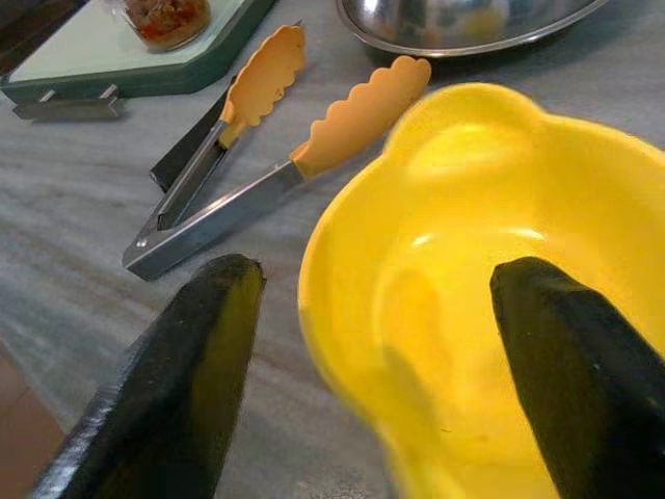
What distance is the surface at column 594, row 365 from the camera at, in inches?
Approx. 2.5 in.

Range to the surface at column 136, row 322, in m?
Approx. 0.211 m.

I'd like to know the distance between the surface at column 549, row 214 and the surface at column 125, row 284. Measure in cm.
Approx. 21.0 cm.

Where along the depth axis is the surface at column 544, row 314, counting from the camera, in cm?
Approx. 7.7 cm.

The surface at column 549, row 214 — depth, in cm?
Approx. 15.6 cm.

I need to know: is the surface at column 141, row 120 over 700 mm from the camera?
No.

